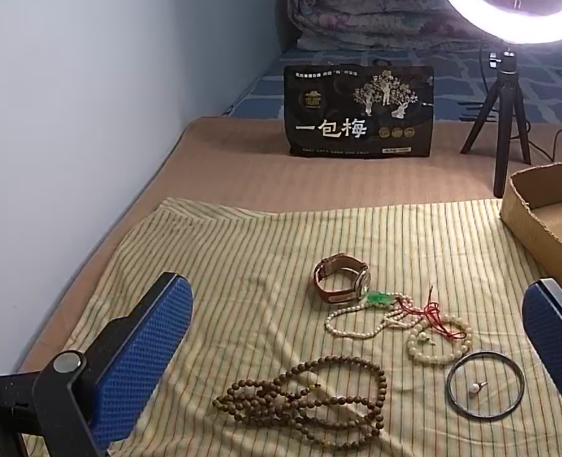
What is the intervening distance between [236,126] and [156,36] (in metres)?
0.236

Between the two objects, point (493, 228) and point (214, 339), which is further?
point (493, 228)

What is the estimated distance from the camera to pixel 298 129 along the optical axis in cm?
63.0

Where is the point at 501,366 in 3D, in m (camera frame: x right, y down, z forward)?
(0.192, 0.134, 0.310)

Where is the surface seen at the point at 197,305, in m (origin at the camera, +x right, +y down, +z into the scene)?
(-0.092, 0.084, 0.427)

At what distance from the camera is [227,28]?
858 millimetres

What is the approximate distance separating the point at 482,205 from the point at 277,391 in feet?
1.181

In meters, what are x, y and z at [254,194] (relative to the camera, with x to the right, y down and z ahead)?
(-0.039, -0.049, 0.585)

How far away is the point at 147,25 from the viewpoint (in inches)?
22.71

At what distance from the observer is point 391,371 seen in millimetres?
337

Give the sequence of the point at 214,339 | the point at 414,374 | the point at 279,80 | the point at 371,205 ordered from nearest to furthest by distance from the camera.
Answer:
the point at 414,374 → the point at 214,339 → the point at 371,205 → the point at 279,80

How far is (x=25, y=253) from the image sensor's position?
1.334 feet

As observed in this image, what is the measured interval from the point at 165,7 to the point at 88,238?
412 mm

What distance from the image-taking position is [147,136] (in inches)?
25.09

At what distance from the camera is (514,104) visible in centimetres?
50.0

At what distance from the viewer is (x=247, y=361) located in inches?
14.44

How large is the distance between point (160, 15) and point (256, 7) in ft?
1.626

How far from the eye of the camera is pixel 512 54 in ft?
1.453

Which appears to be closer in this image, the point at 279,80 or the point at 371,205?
the point at 371,205

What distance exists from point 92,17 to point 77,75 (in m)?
0.085

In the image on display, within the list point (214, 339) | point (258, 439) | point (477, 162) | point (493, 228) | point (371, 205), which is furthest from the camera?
point (477, 162)

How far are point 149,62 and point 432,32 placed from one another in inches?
37.37

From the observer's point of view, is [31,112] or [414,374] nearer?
[414,374]
